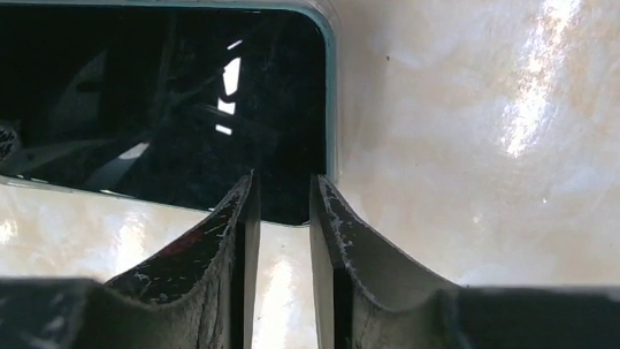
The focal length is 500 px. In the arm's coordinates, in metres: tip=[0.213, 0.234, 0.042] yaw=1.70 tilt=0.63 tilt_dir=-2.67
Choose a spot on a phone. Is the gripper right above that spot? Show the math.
Phone: at (163, 89)
Going straight down, the gripper lands at: (296, 166)
Error right in the picture ~ -0.046 m
Error up in the picture ~ 0.023 m
Picture right, in the arm's axes = (cos(yaw), sin(yaw)) = (cos(1.70), sin(1.70)) = (-0.129, 0.992)
Picture up, in the arm's axes = (-sin(yaw), cos(yaw)) = (-0.992, -0.129)
Move = error right * picture right + error up * picture up = -0.046 * (-0.129, 0.992) + 0.023 * (-0.992, -0.129) = (-0.017, -0.049) m
Target = tip + move = (0.213, 0.234) + (-0.017, -0.049) = (0.196, 0.185) m
Distance to move = sqrt((-0.017)**2 + (-0.049)**2) = 0.052 m
Lined up (within 0.02 m)? 0.052 >= 0.02, so no
